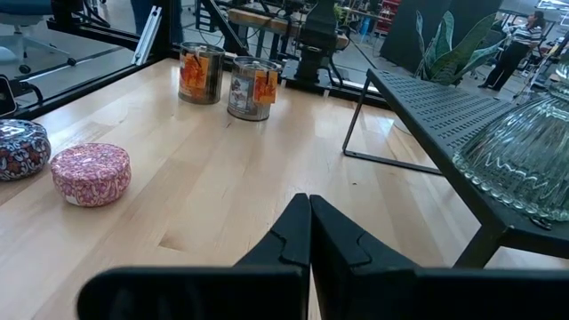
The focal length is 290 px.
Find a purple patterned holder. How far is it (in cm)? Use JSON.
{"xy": [24, 142], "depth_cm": 26.0}
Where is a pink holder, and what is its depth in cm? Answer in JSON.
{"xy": [92, 164], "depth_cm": 25.5}
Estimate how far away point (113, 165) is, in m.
0.260
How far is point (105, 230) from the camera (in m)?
0.246
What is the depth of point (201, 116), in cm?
47.0
